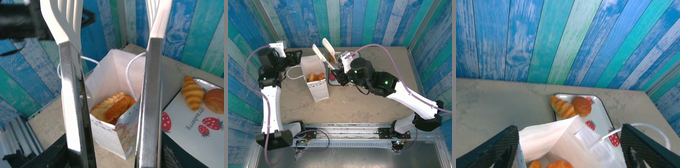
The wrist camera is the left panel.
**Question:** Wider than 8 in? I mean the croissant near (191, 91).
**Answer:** No.

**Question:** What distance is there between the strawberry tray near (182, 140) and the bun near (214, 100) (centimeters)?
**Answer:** 18.3 cm.

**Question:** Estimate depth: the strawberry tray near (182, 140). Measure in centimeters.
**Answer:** 45.1 cm.

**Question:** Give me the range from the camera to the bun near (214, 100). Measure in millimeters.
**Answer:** 478 mm.

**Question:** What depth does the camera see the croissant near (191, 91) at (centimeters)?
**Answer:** 50.6 cm.

